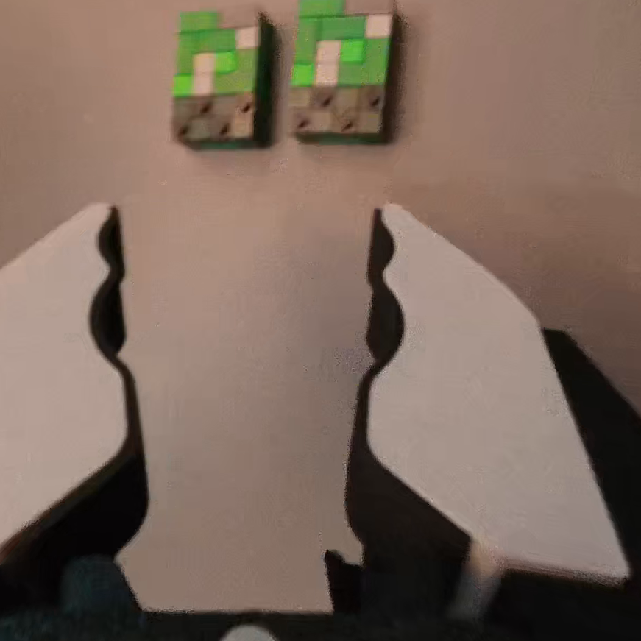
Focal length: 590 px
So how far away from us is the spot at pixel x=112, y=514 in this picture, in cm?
About 7.2 cm from the camera.

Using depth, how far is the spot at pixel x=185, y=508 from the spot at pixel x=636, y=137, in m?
Roughly 0.201 m in a straight line.

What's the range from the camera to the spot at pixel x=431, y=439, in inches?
Close to 3.1 in.

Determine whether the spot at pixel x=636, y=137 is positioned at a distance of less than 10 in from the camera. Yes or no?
Yes

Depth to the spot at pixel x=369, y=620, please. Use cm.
Roughly 5.7 cm.

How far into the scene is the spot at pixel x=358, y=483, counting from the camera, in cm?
Roughly 8.1 cm from the viewpoint.

